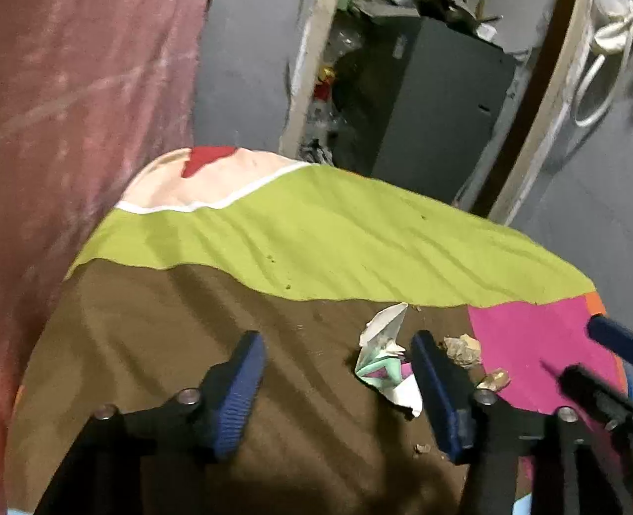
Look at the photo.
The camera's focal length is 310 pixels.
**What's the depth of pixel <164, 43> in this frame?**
~0.265 metres

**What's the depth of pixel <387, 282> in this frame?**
~0.208 metres

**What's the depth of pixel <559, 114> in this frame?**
~0.606 metres

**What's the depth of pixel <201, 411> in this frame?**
~0.071 metres

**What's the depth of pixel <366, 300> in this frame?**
~0.192 metres

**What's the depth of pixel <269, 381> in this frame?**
~0.129 metres

